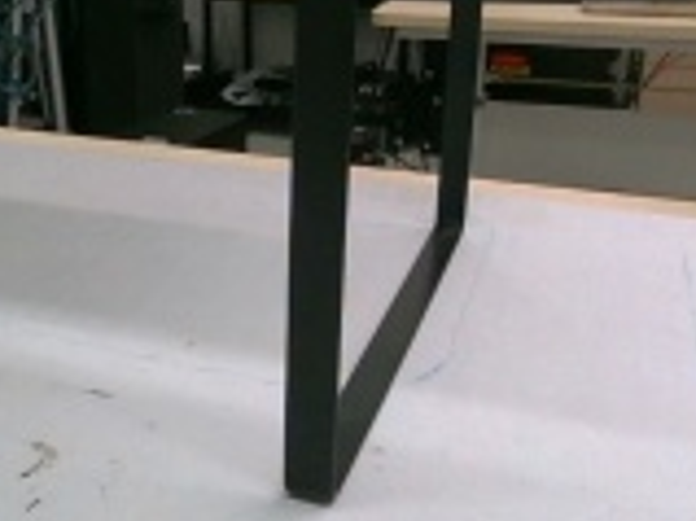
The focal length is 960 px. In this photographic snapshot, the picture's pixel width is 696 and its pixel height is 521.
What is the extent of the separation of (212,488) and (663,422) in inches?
4.84

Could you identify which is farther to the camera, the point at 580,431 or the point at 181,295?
the point at 181,295

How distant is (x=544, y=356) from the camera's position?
301 mm

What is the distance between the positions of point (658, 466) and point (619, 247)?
6.16 inches

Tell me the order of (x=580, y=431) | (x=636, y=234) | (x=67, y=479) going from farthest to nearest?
(x=636, y=234) > (x=580, y=431) > (x=67, y=479)

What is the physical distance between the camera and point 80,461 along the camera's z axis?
23.5 cm

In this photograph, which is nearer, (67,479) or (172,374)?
(67,479)

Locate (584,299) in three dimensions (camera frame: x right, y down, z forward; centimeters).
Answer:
(8.0, 1.3, 34.3)

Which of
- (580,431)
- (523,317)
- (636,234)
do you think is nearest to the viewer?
(580,431)

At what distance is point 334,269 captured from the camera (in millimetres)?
200

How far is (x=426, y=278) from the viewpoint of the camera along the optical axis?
0.352 metres

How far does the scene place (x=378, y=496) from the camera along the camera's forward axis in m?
0.230

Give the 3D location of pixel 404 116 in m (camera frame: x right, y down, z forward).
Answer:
(0.154, -0.411, 2.727)

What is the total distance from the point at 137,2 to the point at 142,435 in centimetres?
232.8

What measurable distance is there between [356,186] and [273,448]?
0.225 metres

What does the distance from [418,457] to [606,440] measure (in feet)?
0.166

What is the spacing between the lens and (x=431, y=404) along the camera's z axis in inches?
10.68

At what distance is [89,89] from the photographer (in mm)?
2472

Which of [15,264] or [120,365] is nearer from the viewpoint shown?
[120,365]

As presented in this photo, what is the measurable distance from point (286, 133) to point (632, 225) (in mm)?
2803

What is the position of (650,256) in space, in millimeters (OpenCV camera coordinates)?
(114, -2, 384)

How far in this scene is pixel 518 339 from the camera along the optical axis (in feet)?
1.021

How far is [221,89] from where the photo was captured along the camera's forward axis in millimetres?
3291
